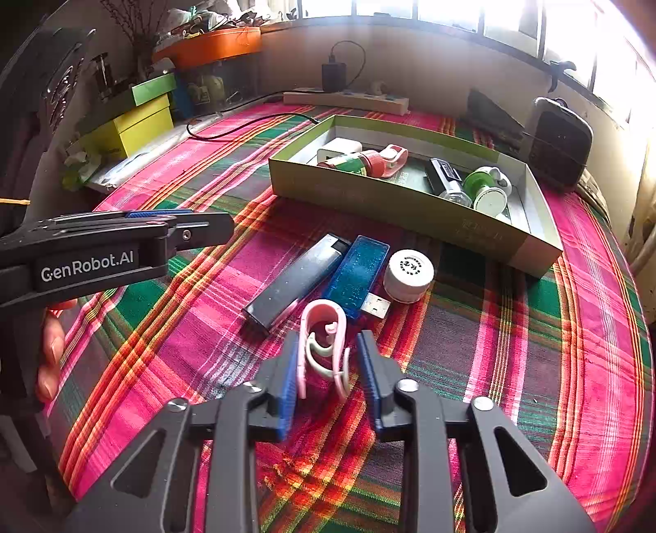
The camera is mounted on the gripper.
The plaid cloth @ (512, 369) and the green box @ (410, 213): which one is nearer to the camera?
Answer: plaid cloth
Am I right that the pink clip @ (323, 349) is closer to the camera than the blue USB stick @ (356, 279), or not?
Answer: Yes
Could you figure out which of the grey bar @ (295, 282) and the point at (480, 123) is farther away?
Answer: point at (480, 123)
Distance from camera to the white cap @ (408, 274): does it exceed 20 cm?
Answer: No
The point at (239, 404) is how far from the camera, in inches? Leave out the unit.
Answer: 2.6
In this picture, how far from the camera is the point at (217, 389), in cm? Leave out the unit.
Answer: 11.2
